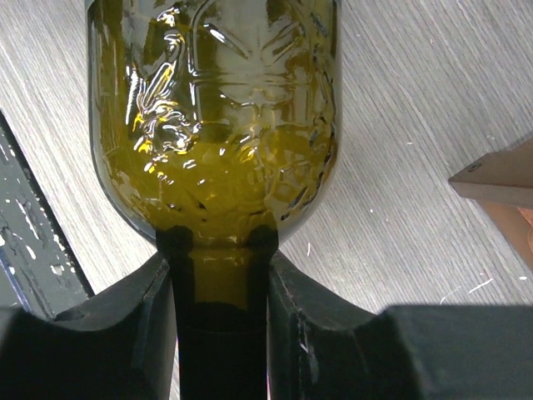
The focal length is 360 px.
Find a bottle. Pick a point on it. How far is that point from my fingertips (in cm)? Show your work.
Where the fingertips would meet: pixel (219, 248), depth ≈ 14.9 cm
Bottle: pixel (214, 75), depth ≈ 9.7 cm
Forward = object depth − fingertip depth = 9.7 − 14.9 = -5.2 cm
Right of the fingertips ≈ 0.0 cm
Down from the fingertips ≈ -5.3 cm
Total distance = √(forward² + right² + down²) = √((-5.2)² + 0.0² + (-5.3)²) = 7.4 cm
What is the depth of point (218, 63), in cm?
9.6
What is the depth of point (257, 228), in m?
0.11
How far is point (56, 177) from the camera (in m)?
0.30
